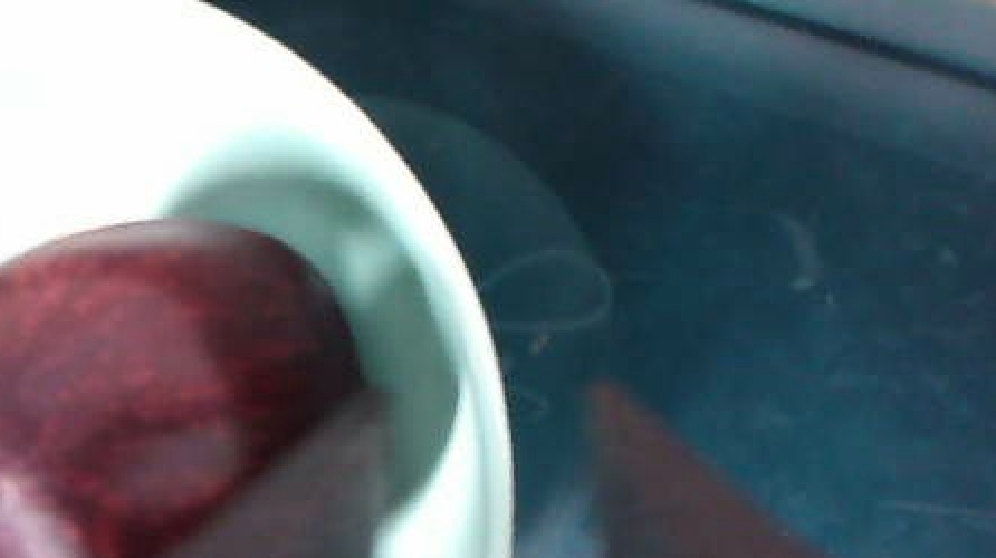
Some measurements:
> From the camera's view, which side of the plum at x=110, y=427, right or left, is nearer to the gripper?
right
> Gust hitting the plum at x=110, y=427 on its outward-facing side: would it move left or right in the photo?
right
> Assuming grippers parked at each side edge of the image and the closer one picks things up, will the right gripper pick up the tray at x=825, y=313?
yes
